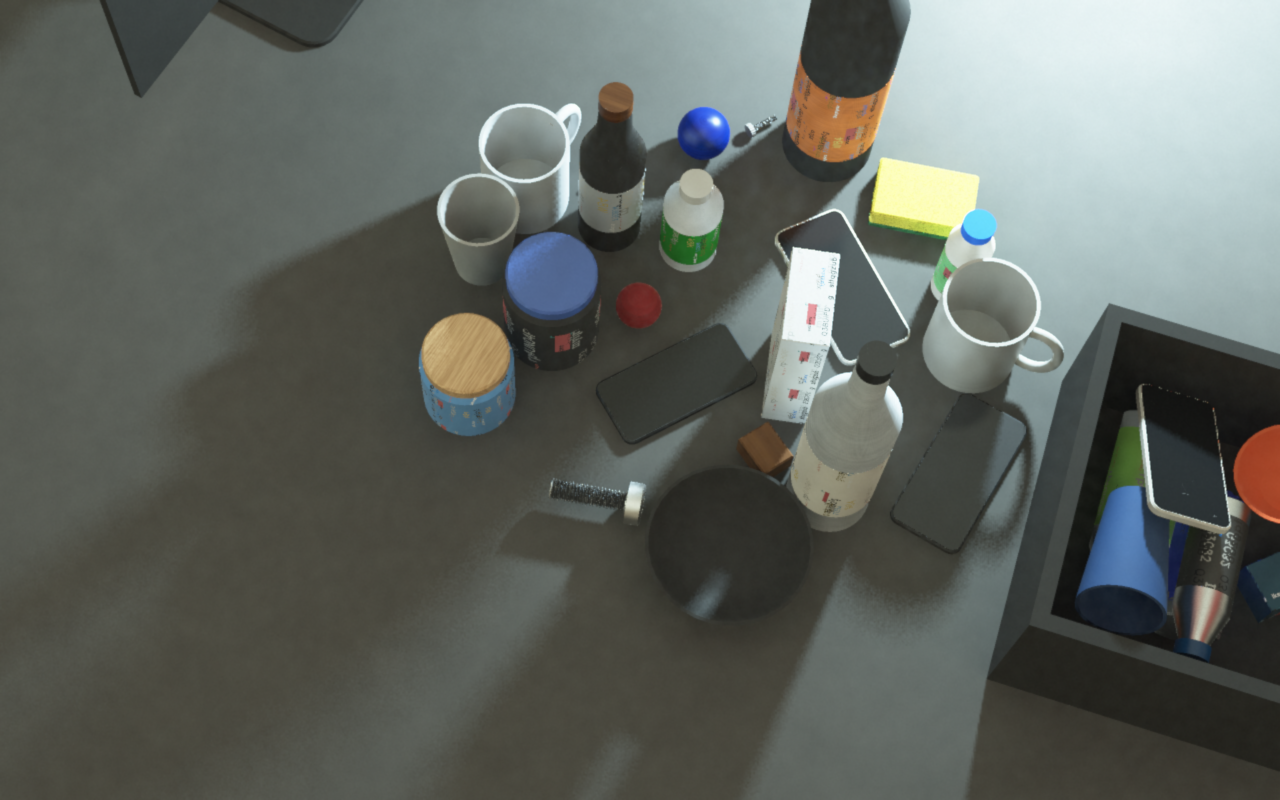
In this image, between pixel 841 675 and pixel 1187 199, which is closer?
pixel 841 675

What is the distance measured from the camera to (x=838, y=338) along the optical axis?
1843mm

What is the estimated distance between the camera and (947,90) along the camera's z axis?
196.1cm

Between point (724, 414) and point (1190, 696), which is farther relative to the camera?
point (724, 414)

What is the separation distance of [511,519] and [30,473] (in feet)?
1.421

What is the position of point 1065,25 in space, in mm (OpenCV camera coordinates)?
(431, -379, 1997)

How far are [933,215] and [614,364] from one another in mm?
338

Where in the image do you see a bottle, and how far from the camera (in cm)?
(691,222), 178.9 cm

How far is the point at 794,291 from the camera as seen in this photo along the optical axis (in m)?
1.674

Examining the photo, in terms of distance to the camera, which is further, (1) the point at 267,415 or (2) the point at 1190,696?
(1) the point at 267,415

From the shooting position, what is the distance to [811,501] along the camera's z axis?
1.725 meters

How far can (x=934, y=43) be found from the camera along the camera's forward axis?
6.503 feet

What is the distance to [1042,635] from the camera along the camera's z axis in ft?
5.205

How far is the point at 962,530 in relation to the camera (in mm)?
1774

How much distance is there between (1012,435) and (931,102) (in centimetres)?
36.2

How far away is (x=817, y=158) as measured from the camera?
1879mm

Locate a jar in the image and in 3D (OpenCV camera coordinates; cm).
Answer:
(551, 301), at (-7.7, -8.6, 171.9)

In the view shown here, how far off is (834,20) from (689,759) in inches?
25.46

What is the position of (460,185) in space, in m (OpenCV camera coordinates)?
(-0.163, -0.195, 1.790)
